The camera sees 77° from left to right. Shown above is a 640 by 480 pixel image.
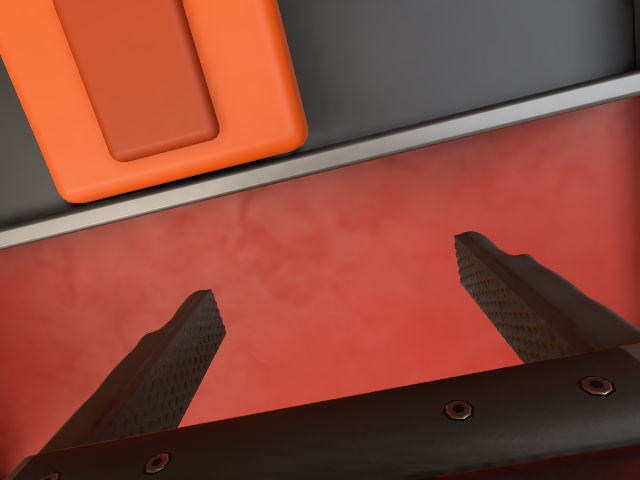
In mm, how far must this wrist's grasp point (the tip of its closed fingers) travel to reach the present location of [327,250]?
97

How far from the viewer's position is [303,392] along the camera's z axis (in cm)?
31.3

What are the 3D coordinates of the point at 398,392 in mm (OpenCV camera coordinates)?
(14, 27, 70)

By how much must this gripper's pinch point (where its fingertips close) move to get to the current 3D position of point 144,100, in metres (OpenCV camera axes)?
(-0.079, -0.079, -0.018)

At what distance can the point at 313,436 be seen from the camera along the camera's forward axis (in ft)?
0.214

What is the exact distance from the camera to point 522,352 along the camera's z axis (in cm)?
12.1

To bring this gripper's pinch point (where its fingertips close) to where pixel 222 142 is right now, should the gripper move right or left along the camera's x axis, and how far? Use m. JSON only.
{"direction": "left", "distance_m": 0.049}

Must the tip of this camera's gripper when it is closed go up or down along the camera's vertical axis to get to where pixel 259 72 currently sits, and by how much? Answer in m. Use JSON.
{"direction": "up", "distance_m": 0.091}

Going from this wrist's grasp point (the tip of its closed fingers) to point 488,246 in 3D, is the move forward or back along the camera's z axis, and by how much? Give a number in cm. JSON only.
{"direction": "back", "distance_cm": 3.1}

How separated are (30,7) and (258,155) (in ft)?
0.353

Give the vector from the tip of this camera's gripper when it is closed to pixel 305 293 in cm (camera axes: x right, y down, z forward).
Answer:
(-1.7, 1.7, 10.5)

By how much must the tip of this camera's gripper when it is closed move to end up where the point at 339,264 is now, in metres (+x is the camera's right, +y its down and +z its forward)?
(0.007, -0.004, 0.098)

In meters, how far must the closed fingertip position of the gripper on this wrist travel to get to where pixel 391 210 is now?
0.104

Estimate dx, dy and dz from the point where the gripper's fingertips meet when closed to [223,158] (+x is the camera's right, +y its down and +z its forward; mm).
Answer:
(-49, -57, -6)

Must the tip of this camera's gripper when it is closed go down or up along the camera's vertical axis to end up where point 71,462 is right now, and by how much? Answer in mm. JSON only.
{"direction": "down", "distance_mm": 19}

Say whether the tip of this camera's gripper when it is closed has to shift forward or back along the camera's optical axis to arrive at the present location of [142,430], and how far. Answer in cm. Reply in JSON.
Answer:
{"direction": "back", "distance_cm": 7.1}

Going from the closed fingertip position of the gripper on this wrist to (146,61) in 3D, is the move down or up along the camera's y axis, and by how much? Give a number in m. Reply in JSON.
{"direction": "up", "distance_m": 0.093}

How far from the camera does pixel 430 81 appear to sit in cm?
22.4

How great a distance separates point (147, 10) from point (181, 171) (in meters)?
0.064

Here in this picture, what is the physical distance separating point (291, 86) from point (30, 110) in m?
0.114
